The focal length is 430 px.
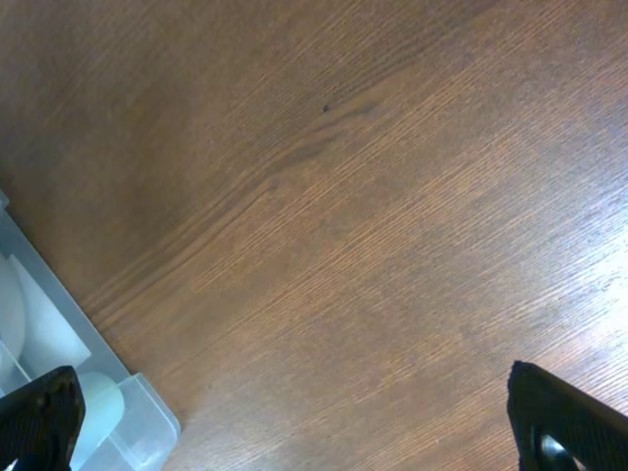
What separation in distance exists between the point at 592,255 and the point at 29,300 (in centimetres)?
47.6

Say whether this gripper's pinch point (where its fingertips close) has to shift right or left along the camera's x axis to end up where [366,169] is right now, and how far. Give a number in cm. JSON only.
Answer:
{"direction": "right", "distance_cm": 4.6}

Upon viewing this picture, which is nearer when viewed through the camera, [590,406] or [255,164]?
[590,406]

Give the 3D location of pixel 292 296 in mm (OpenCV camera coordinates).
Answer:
(-18, 50, 348)

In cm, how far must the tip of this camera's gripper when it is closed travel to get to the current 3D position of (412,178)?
24.9

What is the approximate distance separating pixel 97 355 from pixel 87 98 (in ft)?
0.77

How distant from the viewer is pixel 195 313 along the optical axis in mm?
367

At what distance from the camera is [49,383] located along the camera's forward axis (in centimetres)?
8.0

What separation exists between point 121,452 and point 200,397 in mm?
110

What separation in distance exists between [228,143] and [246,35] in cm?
8.3

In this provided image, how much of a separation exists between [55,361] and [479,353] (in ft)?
1.26

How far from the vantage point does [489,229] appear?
0.31 metres

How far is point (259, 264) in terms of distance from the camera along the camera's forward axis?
13.75 inches

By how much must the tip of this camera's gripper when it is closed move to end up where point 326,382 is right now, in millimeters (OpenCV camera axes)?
(16, 88, 259)

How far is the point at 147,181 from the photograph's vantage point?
14.02 inches

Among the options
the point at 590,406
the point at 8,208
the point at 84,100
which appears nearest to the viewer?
the point at 590,406

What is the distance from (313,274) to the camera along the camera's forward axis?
342 millimetres

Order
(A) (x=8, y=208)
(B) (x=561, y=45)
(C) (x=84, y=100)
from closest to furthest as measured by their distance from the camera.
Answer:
(B) (x=561, y=45), (C) (x=84, y=100), (A) (x=8, y=208)

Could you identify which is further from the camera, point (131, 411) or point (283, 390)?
point (131, 411)

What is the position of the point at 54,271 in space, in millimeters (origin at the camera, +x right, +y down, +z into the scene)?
(-247, 34, 386)

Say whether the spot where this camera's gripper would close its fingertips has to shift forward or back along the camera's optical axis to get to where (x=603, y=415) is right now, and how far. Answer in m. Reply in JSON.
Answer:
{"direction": "back", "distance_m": 0.023}

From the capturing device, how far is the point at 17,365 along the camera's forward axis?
1.222 feet

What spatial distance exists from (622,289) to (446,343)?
123 millimetres

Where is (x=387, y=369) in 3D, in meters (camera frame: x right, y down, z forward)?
(0.058, 0.107, 0.343)

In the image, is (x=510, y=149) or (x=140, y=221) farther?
(x=140, y=221)

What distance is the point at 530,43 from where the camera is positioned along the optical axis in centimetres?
29.2

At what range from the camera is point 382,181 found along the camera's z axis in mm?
322
